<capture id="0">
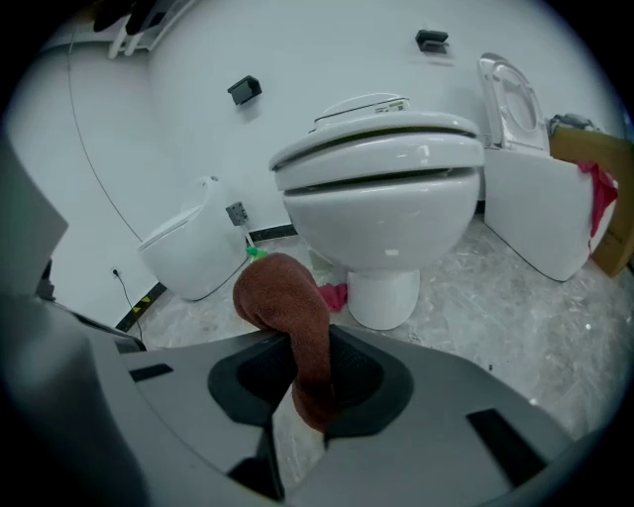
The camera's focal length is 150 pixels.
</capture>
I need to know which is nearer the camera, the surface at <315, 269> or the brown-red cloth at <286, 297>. The brown-red cloth at <286, 297>, it seems.
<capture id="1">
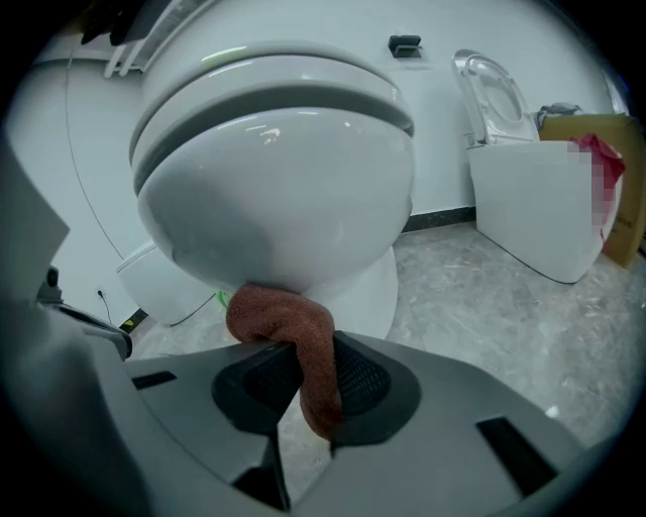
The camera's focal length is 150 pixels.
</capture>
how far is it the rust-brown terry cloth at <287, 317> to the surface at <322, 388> Roughly 6.0 centimetres in a straight line.
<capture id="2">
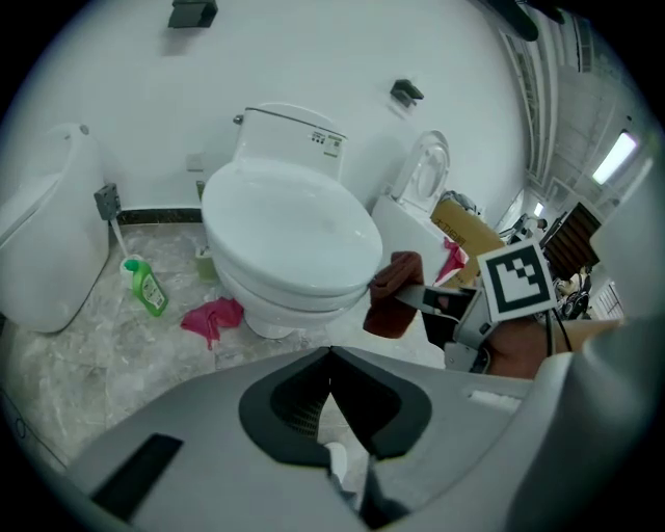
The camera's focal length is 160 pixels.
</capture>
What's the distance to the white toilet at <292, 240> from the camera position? Roughly 18.5 centimetres from the viewpoint.
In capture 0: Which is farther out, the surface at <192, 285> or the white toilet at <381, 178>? Farther: the surface at <192, 285>
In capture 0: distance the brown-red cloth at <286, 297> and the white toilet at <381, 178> Close to 9.7 centimetres.
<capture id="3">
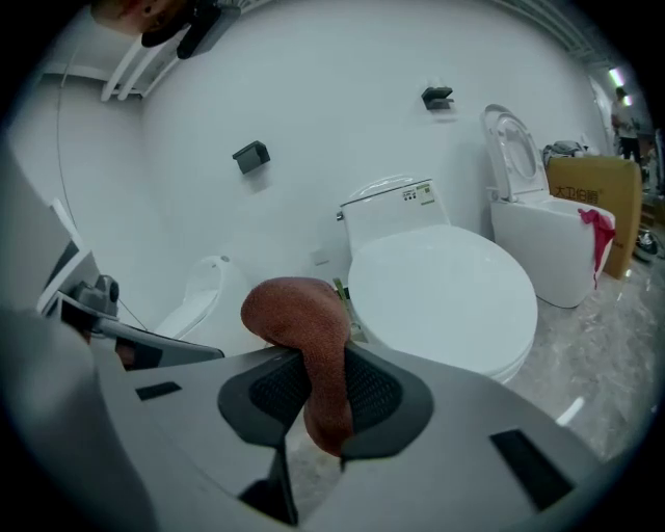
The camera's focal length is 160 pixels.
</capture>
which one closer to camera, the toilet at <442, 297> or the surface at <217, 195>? The toilet at <442, 297> is the nearer one.
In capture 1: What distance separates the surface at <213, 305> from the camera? Looks like 71.0 centimetres.
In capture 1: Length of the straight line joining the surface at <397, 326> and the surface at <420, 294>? Roughly 14.6 centimetres.
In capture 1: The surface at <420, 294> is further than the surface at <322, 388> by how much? My estimate is 33.6 centimetres.
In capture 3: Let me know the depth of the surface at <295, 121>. Around 69.4 centimetres.
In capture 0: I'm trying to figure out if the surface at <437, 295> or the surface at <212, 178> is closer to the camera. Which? It's the surface at <437, 295>.
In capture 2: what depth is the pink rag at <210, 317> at I'd estimate 43.5 centimetres.
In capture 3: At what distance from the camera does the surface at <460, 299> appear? That's 18.1 centimetres.
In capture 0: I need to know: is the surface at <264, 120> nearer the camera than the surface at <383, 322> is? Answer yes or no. No
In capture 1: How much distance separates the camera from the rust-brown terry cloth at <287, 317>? Approximately 8.4 centimetres.
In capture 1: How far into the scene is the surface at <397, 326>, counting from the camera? Approximately 35.5 centimetres.
